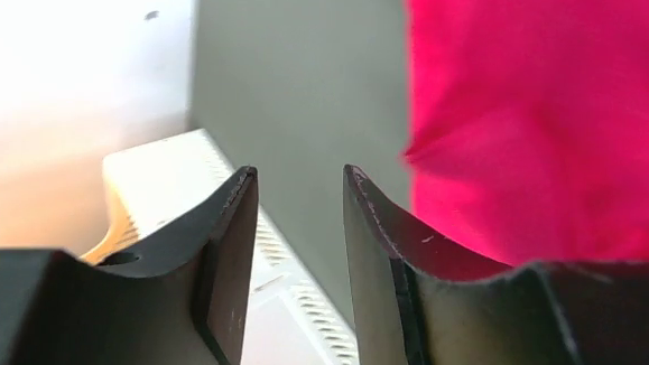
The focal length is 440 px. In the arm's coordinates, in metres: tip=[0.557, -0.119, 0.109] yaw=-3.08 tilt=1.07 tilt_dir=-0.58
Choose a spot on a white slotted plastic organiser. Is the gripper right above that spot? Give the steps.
White slotted plastic organiser: pixel (298, 345)
Going straight down, the gripper lands at: (432, 135)
Gap right in the picture ≈ -0.067 m
Gap up in the picture ≈ -0.155 m
Picture right, in the arm's axes = (cos(yaw), sin(yaw)) = (cos(-3.08), sin(-3.08)) = (-0.998, -0.062)
Picture up, in the arm's axes = (-sin(yaw), cos(yaw)) = (0.062, -0.998)
Move = gap right · picture right + gap up · picture up = -0.067 · (-0.998, -0.062) + (-0.155) · (0.062, -0.998) = (0.057, 0.159) m
Target = tip + move = (0.557, -0.119) + (0.057, 0.159) = (0.614, 0.040) m
Length of the move = √(0.057² + 0.159²) = 0.169 m
Lined up (within 0.02 m)? 0.169 ≥ 0.02, so no
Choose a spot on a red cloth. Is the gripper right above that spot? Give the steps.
Red cloth: pixel (528, 155)
Going straight down, the gripper lands at: (432, 135)
Gap right in the picture ≈ 0.038 m
Gap up in the picture ≈ 0.004 m
Picture right, in the arm's axes = (cos(yaw), sin(yaw)) = (cos(-3.08), sin(-3.08)) = (-0.998, -0.062)
Picture up, in the arm's axes = (-sin(yaw), cos(yaw)) = (0.062, -0.998)
Move = gap right · picture right + gap up · picture up = 0.038 · (-0.998, -0.062) + 0.004 · (0.062, -0.998) = (-0.038, -0.006) m
Target = tip + move = (0.557, -0.119) + (-0.038, -0.006) = (0.519, -0.125) m
Length of the move = √((-0.038)² + (-0.006)²) = 0.038 m
Lined up (within 0.02 m)? 0.038 ≥ 0.02, so no
